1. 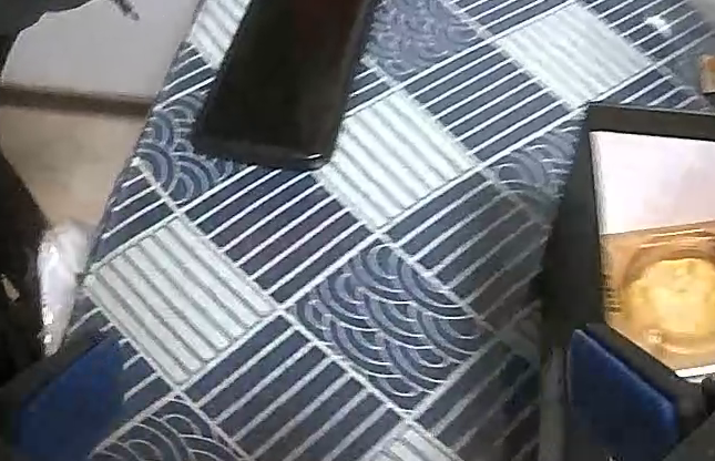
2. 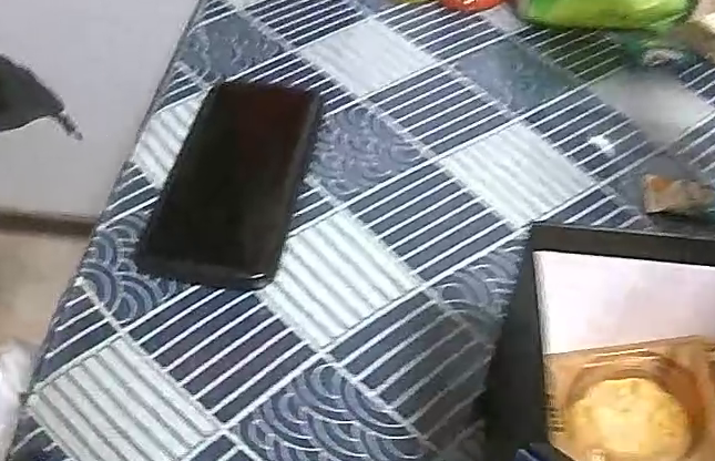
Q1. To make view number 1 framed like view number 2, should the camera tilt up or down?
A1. up

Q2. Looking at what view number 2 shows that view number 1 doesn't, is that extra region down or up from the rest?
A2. up

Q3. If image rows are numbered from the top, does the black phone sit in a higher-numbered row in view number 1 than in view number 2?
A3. no

